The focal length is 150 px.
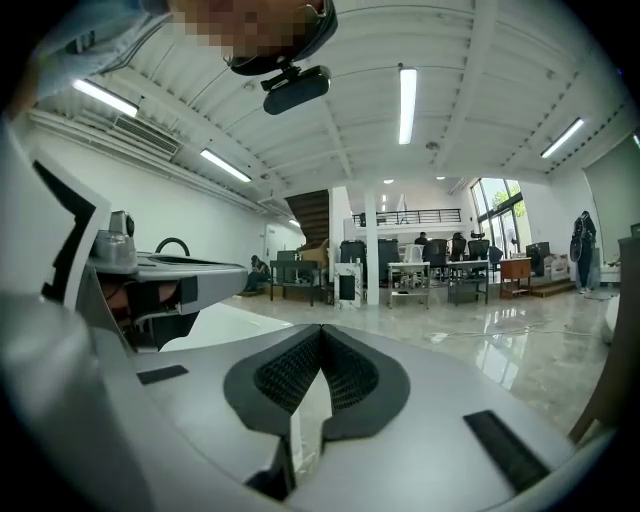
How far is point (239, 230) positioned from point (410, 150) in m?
4.862

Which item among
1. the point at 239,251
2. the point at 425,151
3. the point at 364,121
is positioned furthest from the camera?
the point at 239,251

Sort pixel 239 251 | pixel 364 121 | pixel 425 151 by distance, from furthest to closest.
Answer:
pixel 239 251 → pixel 425 151 → pixel 364 121

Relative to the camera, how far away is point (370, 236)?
293.1 centimetres

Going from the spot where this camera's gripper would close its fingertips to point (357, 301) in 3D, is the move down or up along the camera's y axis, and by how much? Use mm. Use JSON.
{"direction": "down", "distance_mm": 799}

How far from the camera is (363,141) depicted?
2.325 meters

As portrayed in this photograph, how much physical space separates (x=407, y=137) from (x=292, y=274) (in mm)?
3436

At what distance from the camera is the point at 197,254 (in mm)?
3141

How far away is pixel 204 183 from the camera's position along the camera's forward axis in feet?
9.510

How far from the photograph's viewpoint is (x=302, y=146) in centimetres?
249.7

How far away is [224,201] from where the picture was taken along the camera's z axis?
12.516 feet

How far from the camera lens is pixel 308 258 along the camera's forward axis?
3.366 meters

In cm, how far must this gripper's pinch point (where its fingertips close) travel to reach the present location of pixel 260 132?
302.9

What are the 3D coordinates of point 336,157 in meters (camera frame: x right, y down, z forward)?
(0.301, -1.936, 2.822)

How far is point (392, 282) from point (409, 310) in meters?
0.648

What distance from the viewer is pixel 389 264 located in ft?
8.352

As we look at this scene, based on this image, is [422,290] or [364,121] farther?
[422,290]

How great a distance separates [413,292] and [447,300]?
0.837 metres

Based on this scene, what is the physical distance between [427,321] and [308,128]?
336.1cm

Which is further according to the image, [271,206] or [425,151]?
[271,206]

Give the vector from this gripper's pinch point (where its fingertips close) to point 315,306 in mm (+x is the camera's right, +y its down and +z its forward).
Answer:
(-111, 969, 2618)

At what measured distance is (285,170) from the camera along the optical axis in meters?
3.252

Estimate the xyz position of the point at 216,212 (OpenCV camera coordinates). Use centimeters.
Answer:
(-289.4, -107.5, 361.8)

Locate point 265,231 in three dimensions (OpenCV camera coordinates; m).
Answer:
(-2.016, -0.720, 5.217)

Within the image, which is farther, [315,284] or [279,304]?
[315,284]

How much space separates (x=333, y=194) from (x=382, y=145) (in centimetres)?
165.4

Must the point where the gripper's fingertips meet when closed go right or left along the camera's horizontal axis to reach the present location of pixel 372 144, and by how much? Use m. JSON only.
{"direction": "right", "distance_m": 0.873}
